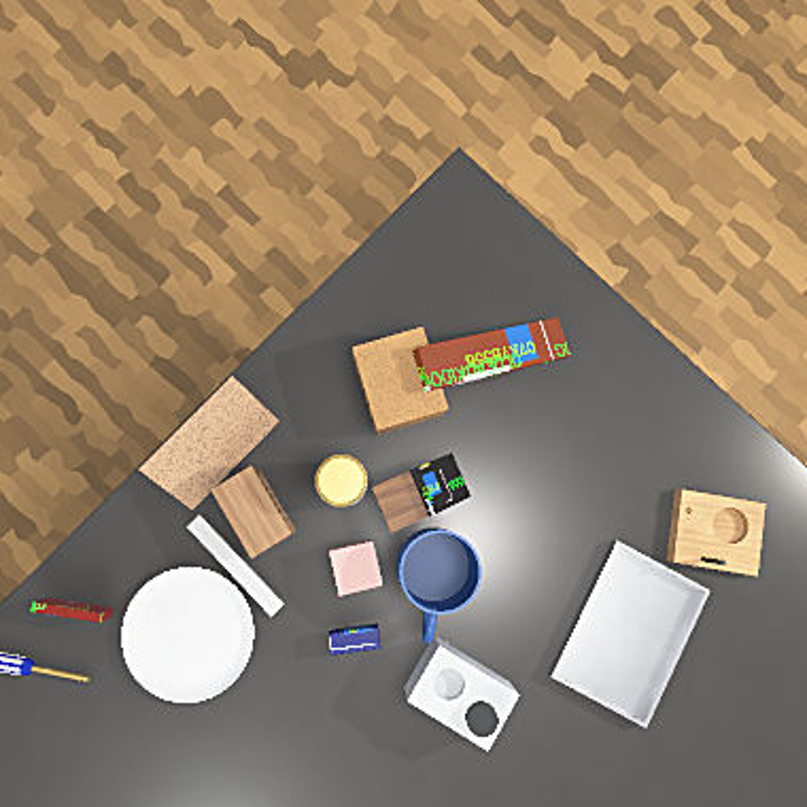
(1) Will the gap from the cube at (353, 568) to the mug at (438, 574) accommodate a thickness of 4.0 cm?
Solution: No
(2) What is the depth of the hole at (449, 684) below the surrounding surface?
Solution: Approx. 1.6 cm
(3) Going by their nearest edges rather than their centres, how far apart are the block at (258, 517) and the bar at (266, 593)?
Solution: Approx. 1.7 cm
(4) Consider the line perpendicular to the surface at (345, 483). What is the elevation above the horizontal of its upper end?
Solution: Approx. 90 deg
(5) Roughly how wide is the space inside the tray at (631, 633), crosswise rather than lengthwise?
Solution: Approx. 11.0 cm
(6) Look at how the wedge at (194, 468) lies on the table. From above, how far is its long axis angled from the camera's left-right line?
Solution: Approx. 47 deg
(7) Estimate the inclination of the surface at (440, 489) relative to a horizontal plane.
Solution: Approx. 43 deg
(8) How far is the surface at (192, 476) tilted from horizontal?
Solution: Approx. 46 deg
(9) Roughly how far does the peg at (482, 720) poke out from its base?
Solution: Approx. 1.6 cm
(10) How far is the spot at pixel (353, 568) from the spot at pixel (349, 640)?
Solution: Approx. 8.0 cm
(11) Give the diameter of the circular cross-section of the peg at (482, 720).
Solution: Approx. 3.3 cm
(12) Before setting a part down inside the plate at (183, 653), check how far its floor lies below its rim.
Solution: Approx. 1.1 cm
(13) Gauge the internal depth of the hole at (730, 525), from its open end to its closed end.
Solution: Approx. 1.4 cm
